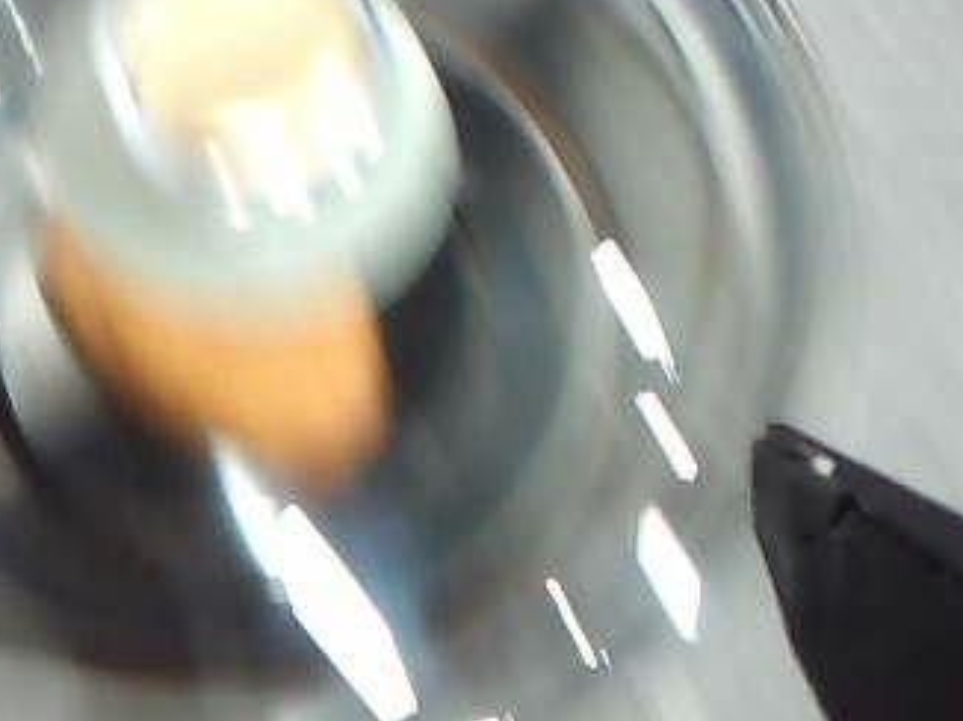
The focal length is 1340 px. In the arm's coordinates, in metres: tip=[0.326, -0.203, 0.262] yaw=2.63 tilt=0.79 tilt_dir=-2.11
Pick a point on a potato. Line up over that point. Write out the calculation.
Potato: pixel (225, 356)
Where the gripper would land: (289, 703)
Offset right in the image ≈ -0.014 m
Offset up in the image ≈ 0.058 m
Image right, in the arm's axes = (cos(yaw), sin(yaw)) = (cos(2.63), sin(2.63)) = (-0.872, 0.490)
Image up, in the arm's axes = (-sin(yaw), cos(yaw)) = (-0.490, -0.872)
Move = offset right × image right + offset up × image up = -0.014 × (-0.872, 0.490) + 0.058 × (-0.490, -0.872) = (-0.016, -0.057) m
New position = tip + move = (0.326, -0.203) + (-0.016, -0.057) = (0.310, -0.260) m
Distance to move = √((-0.016)² + (-0.057)²) = 0.059 m
Already lined up (within 0.02 m)? 0.059 ≥ 0.02, so no
